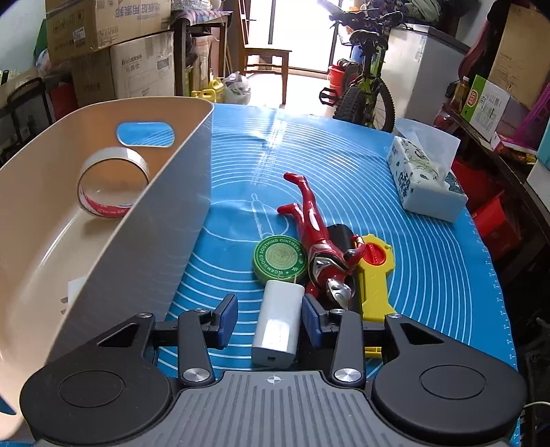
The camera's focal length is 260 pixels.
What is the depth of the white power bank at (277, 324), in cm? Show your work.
Real size ≈ 2.6 cm
Endpoints: (257, 321), (299, 328)
Size in pixels = sqrt((299 - 257)^2 + (328 - 321)^2) = 43 px
Depth = focal length * real size / size in pixels = 260 * 2.6 / 43 = 15.7 cm
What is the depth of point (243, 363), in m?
0.173
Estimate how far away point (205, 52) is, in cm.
116.3
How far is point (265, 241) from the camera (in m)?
0.228
